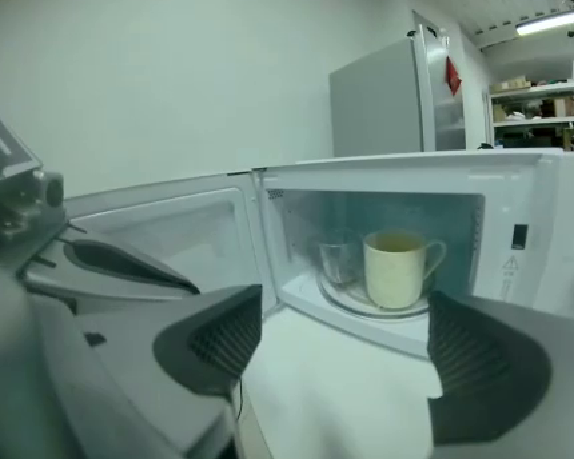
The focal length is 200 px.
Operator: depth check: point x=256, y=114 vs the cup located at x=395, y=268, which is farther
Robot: Point x=256, y=114 is further away.
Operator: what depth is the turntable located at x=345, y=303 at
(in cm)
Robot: That's 28.1 cm.
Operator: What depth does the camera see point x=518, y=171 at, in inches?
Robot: Around 3.2 in.
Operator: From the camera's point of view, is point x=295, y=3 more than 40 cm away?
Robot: yes
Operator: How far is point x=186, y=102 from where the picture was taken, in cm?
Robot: Its depth is about 73.4 cm.
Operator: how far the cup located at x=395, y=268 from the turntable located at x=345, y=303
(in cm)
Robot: Approximately 9.6 cm.
